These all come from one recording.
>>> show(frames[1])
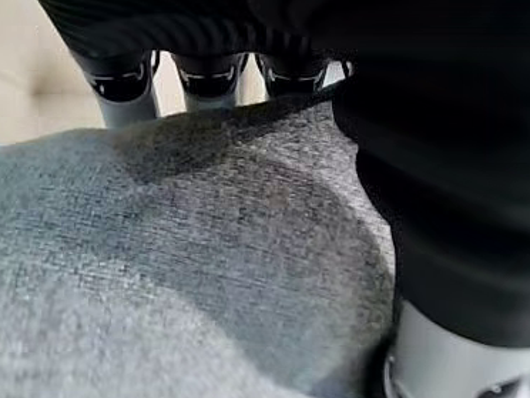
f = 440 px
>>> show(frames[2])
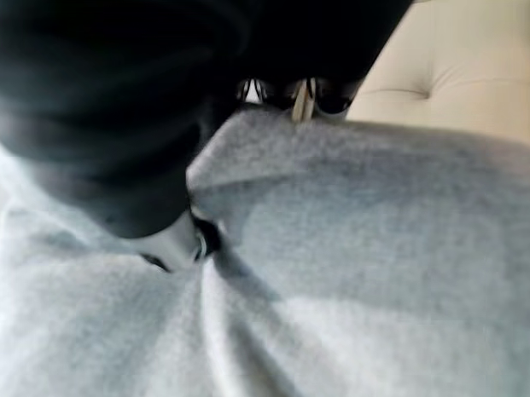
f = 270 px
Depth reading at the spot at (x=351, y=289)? approx. 3.1 in
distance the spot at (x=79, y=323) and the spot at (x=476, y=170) approx. 5.3 in
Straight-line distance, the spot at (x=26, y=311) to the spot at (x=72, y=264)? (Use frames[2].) approx. 0.8 in
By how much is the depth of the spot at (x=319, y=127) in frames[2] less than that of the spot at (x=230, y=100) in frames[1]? 2.0 in
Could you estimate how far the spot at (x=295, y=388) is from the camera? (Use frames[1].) approx. 3.6 in
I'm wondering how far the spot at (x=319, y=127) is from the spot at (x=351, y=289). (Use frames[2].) approx. 2.3 in
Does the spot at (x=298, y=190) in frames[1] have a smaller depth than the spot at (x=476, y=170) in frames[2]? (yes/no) no
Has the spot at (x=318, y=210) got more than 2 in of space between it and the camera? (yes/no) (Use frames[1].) yes
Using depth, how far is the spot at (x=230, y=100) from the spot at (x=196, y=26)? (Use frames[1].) approx. 2.3 in
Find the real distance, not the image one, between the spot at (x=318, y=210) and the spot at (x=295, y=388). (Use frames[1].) approx. 1.6 in
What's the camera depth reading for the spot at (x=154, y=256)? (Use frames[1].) approx. 3.9 in
